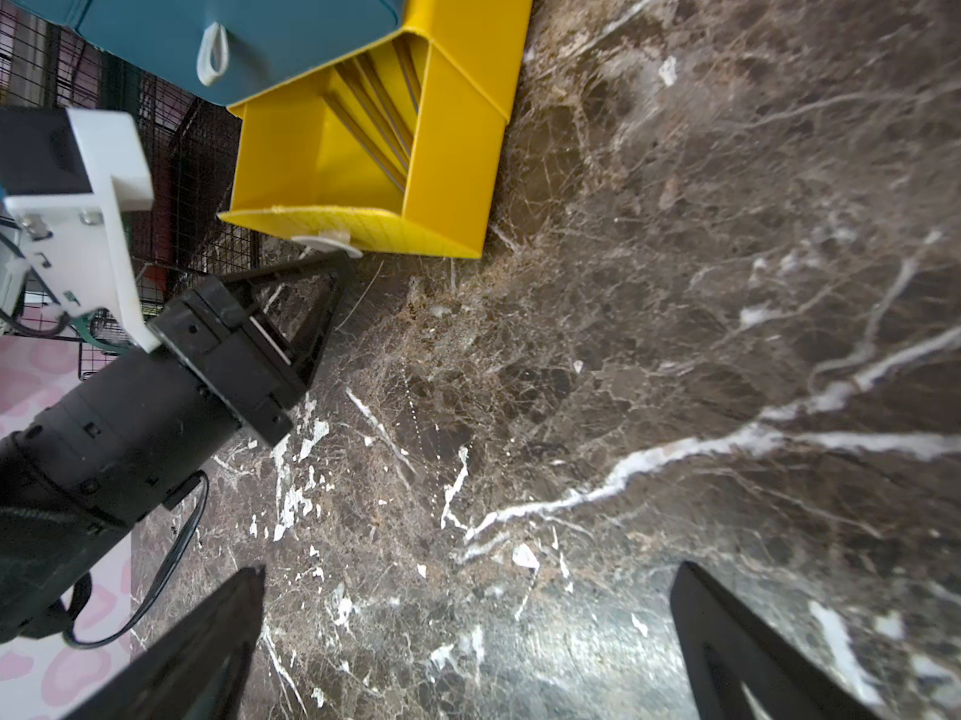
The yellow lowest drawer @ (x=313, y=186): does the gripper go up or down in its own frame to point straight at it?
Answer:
To aim directly at the yellow lowest drawer @ (x=313, y=186), the end effector must shift, in its own frame, up.
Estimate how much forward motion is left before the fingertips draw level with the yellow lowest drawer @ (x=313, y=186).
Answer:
Moving straight along its axis, the tool tip reaches the level of the yellow lowest drawer @ (x=313, y=186) after 27.8 cm.
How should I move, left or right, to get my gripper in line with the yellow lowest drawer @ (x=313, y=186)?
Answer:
The lateral correction needed for the yellow lowest drawer @ (x=313, y=186) is to the left.
